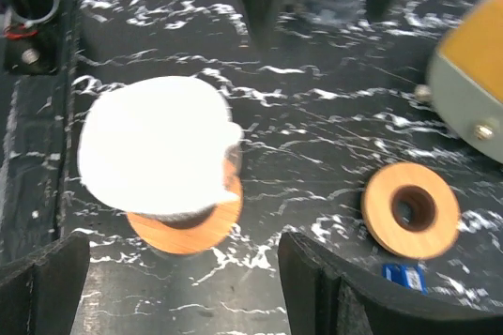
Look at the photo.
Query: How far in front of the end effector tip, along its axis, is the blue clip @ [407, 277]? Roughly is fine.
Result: Approx. 11 centimetres
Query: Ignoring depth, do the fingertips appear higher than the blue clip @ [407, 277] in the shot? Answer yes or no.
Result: Yes
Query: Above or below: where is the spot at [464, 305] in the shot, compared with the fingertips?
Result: Below
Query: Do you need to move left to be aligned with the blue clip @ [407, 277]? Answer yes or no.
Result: No
